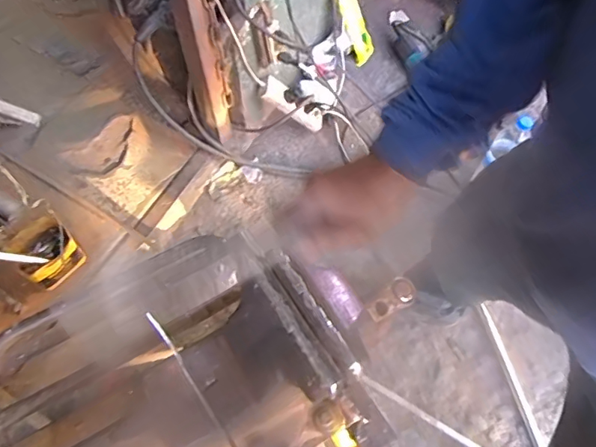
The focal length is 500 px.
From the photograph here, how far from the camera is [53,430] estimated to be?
568 mm

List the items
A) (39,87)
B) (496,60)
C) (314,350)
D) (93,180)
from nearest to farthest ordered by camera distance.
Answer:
1. (496,60)
2. (314,350)
3. (93,180)
4. (39,87)

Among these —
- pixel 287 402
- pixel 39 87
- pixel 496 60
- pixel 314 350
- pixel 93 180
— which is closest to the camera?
pixel 496 60

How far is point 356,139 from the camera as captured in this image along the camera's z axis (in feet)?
4.502

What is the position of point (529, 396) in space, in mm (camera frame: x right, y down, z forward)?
(496, 370, 1073)

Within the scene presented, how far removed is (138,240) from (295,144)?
0.482 metres

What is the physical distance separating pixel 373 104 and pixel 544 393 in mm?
856

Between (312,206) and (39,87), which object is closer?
(312,206)

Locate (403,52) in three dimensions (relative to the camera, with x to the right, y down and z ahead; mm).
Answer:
(322, -522, 1534)

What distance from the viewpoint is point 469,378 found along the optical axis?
3.558ft

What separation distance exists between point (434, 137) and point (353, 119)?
1.040m

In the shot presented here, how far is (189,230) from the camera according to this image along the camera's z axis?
1.233 meters

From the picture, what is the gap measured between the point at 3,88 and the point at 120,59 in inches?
12.59

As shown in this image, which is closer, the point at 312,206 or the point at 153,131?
the point at 312,206

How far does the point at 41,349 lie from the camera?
2.152 feet

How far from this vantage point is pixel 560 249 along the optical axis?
0.347 metres

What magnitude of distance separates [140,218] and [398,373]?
2.262 ft

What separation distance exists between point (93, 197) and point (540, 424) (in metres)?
1.115

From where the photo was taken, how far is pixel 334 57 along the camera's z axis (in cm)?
146.1

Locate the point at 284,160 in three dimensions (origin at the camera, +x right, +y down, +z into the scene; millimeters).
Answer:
(-37, -168, 1340)

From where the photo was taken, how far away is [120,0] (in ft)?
4.750

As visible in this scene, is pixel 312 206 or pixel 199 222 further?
pixel 199 222

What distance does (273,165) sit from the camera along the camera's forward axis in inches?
52.35
